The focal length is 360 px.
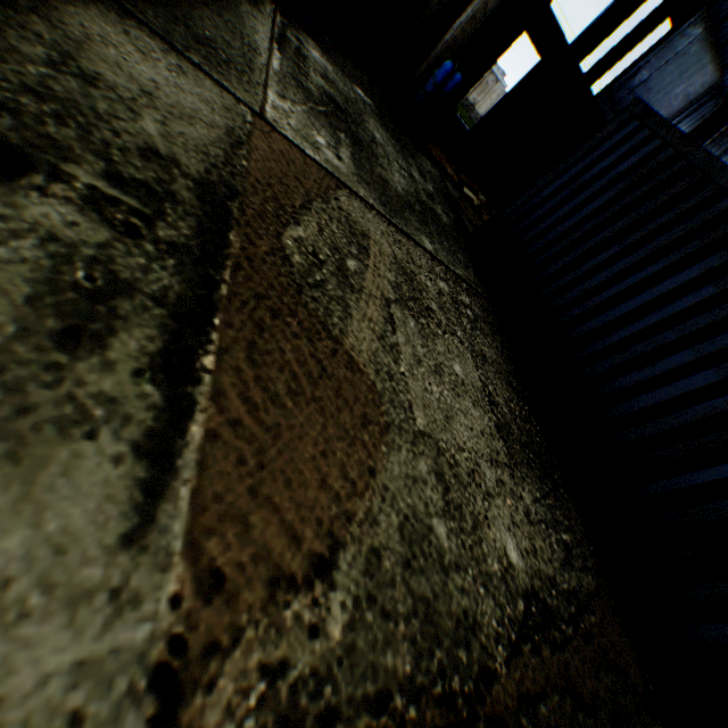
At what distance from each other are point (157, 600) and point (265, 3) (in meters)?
7.35

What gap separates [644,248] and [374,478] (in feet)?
15.9

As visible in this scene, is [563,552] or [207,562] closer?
[207,562]

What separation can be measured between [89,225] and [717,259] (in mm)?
5729

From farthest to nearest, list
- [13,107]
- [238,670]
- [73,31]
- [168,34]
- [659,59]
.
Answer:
[659,59], [168,34], [73,31], [13,107], [238,670]

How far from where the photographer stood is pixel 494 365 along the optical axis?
446 cm

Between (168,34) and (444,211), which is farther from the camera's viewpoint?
(444,211)

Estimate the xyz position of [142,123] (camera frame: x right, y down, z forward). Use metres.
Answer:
(-1.37, -1.49, 2.25)

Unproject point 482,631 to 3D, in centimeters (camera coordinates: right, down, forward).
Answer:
(69, 156, 212)

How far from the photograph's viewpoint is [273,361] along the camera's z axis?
203 centimetres

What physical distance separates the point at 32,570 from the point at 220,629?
0.60 meters

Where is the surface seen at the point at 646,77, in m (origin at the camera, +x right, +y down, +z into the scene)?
(14.94, -15.12, 19.23)

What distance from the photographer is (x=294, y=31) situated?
5.65m

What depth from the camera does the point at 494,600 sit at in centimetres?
232

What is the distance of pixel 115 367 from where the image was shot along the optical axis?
1.44 m

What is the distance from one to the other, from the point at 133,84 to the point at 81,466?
2.51 metres

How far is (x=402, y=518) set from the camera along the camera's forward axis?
83.4 inches

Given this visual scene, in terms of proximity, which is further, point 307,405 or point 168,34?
point 168,34

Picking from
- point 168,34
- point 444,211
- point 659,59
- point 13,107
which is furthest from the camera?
point 659,59

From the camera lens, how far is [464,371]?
376 cm

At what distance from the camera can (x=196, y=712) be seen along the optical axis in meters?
1.12

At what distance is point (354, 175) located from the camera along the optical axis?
4352 millimetres

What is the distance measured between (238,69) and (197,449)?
3.88m
